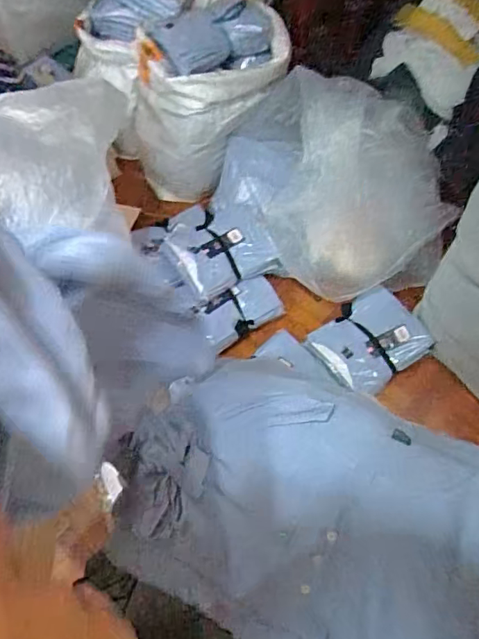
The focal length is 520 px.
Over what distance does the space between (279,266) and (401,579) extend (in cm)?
90.7

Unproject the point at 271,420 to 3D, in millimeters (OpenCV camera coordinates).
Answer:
(42, 130, 689)

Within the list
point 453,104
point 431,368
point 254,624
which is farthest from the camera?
point 453,104

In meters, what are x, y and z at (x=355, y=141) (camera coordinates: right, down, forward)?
(0.279, -0.428, 1.246)

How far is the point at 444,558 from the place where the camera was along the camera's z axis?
611mm

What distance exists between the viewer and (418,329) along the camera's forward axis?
131.3cm

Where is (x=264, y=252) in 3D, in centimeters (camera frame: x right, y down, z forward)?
(6.7, -17.9, 138.4)

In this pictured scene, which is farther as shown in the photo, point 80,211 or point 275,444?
point 80,211

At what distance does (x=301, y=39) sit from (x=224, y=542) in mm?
1686

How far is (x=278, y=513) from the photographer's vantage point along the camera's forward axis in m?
0.66

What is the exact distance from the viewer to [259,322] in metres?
1.42

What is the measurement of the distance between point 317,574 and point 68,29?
68.87 inches

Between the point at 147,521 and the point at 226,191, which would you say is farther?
the point at 226,191

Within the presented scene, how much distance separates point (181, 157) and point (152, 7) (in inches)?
15.28

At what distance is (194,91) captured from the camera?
126.5cm

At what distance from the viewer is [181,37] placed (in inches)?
50.65

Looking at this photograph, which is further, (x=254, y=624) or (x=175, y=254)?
(x=175, y=254)

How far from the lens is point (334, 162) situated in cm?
128.7

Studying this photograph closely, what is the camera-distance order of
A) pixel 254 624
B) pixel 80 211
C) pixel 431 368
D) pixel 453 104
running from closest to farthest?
pixel 254 624 < pixel 80 211 < pixel 431 368 < pixel 453 104

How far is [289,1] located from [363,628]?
167.0 cm

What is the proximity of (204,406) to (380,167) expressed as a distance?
2.771ft

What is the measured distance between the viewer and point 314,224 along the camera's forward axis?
1.38 metres

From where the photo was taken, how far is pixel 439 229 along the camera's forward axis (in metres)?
1.27
